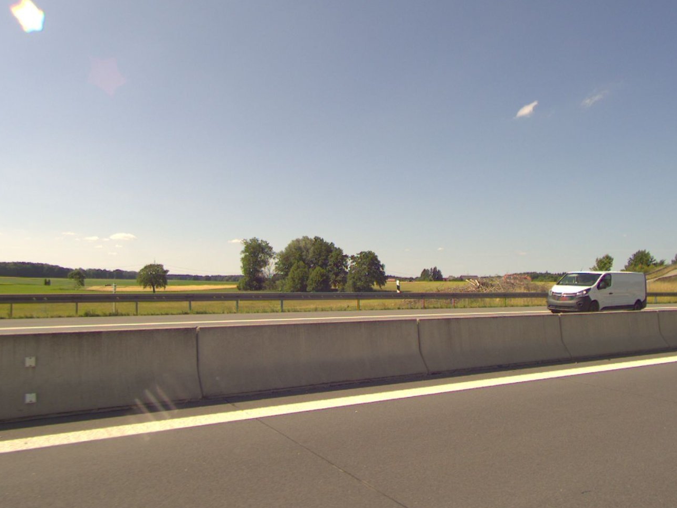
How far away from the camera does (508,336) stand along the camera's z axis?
30.1ft

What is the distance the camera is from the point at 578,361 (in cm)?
888

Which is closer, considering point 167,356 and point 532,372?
point 167,356

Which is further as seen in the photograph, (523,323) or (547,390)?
(523,323)

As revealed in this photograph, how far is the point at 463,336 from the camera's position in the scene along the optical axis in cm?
857

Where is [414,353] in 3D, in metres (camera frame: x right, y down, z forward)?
(1.12, 1.43, 7.84)

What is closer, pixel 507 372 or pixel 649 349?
pixel 507 372

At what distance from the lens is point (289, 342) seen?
6.72 meters

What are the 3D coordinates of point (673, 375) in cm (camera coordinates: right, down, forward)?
(493, 173, 807)

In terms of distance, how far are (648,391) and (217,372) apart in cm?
548

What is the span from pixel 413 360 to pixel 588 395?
90.0 inches

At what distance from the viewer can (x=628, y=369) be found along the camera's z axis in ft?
27.6

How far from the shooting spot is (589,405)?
608 centimetres

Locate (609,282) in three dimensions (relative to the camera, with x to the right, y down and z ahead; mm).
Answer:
(12031, 1222, 24197)

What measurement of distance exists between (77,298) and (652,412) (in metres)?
16.7

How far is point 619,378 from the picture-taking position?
7.87 m

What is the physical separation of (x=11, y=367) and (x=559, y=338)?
888 cm

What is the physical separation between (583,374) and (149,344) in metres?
6.28

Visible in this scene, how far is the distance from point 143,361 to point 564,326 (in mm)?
7845

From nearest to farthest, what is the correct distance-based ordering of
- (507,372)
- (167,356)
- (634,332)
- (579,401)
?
1. (167,356)
2. (579,401)
3. (507,372)
4. (634,332)

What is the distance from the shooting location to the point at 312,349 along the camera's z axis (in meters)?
6.92

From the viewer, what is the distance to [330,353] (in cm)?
704

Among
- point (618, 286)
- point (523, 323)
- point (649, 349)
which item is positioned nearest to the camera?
point (523, 323)
